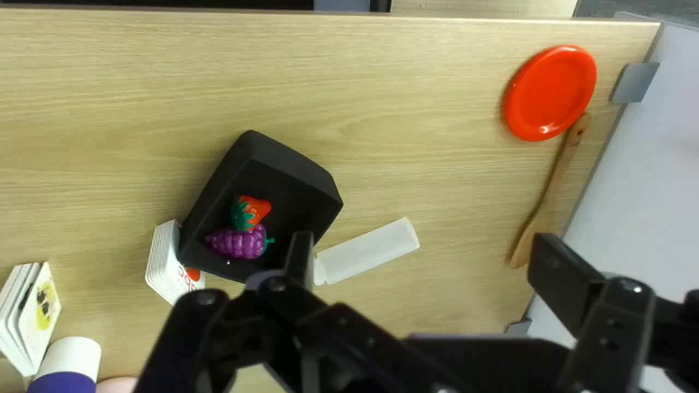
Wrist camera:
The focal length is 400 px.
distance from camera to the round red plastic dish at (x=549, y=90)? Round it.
Approximately 55cm

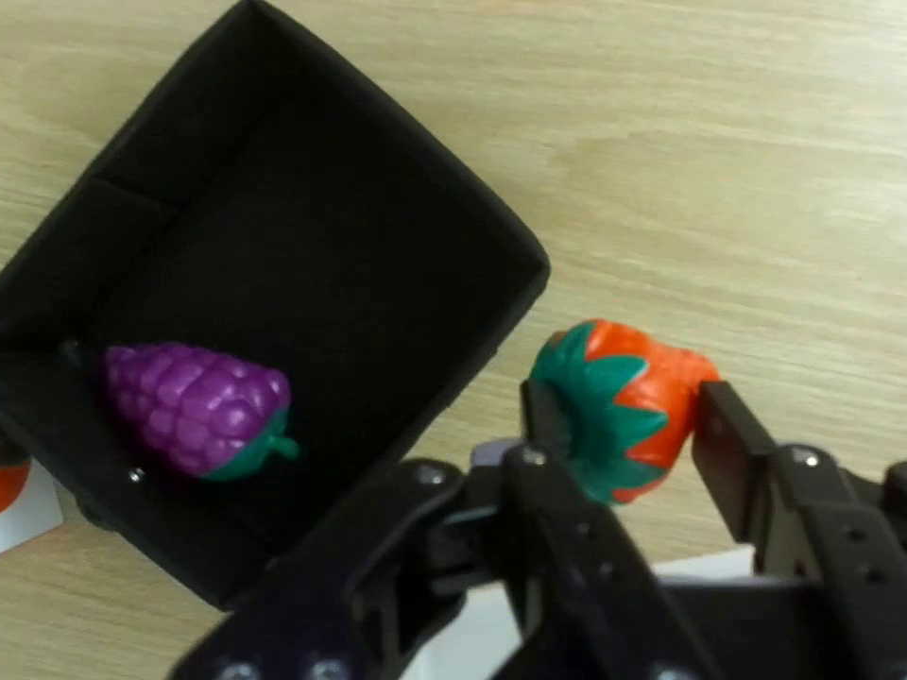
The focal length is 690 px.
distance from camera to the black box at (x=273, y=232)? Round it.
Approximately 28cm

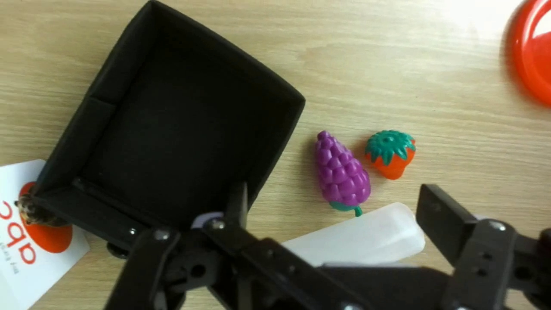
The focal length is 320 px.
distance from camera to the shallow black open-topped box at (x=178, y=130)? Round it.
Approximately 29cm

